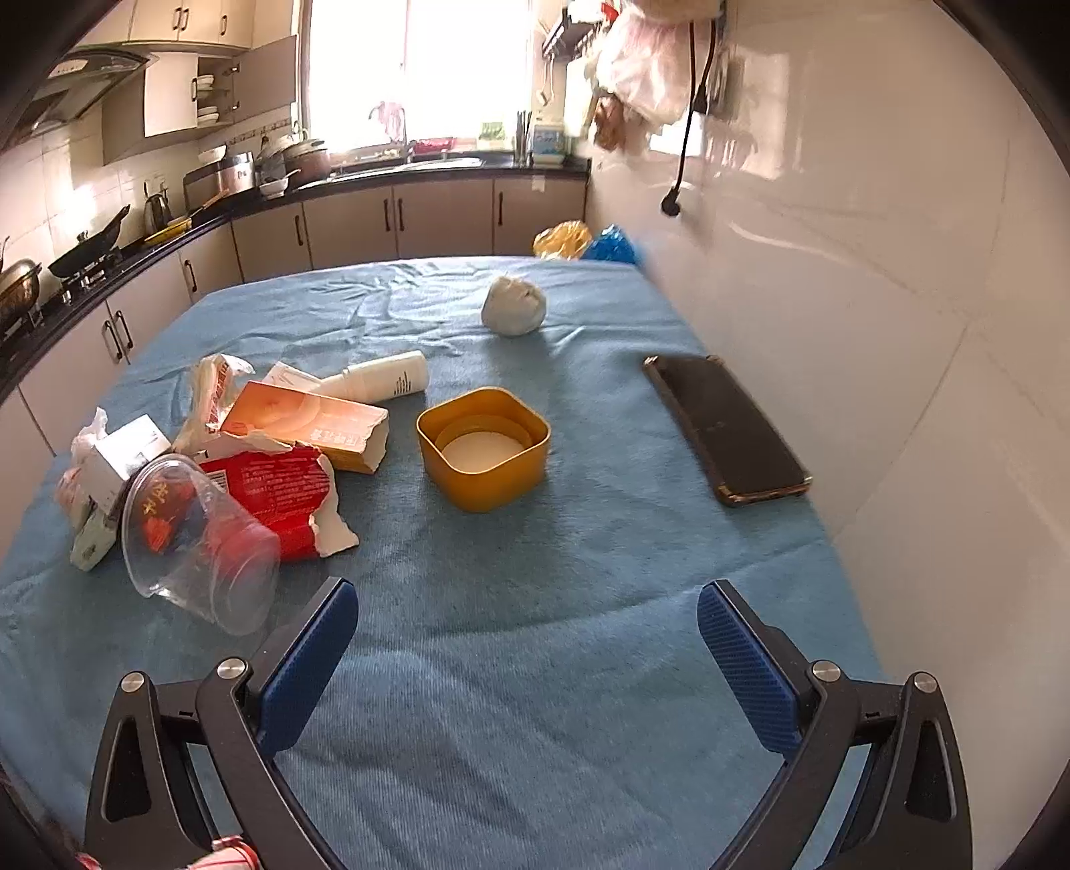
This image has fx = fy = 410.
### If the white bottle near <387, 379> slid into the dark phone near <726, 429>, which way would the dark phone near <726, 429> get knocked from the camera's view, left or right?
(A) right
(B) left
A

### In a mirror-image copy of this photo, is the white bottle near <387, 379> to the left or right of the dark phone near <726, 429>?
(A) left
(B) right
B

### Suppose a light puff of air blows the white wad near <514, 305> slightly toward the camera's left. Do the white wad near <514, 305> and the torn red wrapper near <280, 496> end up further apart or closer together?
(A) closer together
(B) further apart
A

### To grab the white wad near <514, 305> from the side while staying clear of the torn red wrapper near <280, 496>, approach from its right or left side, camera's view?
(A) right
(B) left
A

